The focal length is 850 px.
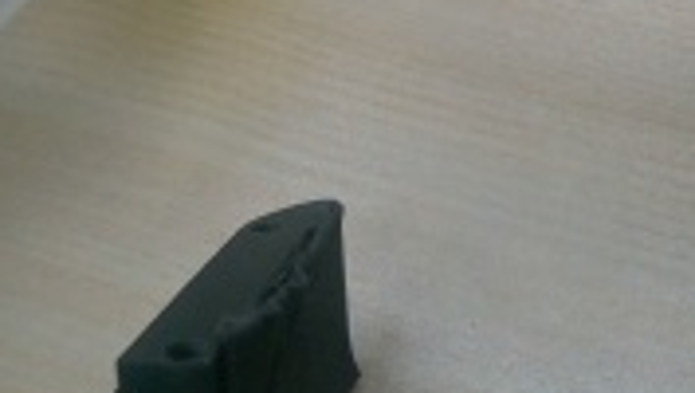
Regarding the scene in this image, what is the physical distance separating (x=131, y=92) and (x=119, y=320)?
0.04 m

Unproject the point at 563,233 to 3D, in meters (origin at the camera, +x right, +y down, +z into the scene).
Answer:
(0.036, 0.006, 0.138)

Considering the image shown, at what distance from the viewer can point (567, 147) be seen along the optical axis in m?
0.14

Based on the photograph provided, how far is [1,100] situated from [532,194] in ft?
0.33

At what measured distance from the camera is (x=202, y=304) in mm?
80

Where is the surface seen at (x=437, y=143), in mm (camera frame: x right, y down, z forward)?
(16, -9, 151)

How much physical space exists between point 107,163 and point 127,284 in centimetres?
2.5

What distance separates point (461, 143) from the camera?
0.15 metres

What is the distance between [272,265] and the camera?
8.7 cm

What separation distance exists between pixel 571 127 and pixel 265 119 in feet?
0.18

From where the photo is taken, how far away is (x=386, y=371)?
13.5 centimetres

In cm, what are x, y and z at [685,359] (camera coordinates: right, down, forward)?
(5.2, 2.5, 12.4)

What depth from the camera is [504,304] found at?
13.5 cm

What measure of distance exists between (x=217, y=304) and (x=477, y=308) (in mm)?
65

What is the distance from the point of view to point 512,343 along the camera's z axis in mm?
132

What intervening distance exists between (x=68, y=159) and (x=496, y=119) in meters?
0.08

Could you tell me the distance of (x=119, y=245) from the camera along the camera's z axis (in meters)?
0.16

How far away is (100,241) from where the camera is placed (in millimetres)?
157
